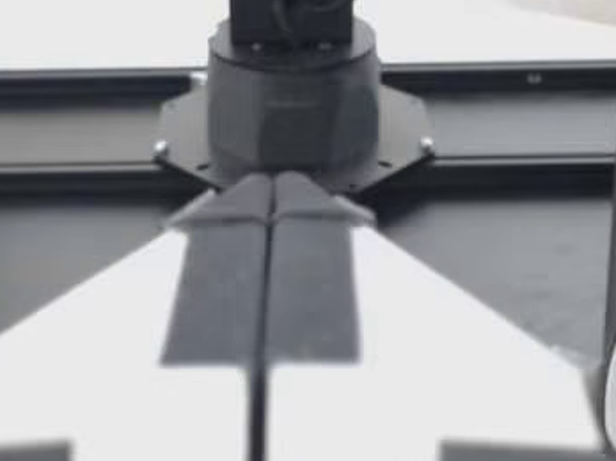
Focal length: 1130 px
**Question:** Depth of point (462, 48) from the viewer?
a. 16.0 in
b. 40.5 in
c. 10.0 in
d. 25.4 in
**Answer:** b. 40.5 in

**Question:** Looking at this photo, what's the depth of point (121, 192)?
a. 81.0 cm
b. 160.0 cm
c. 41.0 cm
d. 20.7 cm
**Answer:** a. 81.0 cm

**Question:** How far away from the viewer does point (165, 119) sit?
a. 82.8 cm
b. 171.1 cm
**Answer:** a. 82.8 cm

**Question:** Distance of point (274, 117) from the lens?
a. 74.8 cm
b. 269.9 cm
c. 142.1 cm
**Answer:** a. 74.8 cm

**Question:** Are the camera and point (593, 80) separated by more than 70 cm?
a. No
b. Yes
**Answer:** b. Yes

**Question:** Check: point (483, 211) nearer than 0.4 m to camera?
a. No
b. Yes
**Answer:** a. No

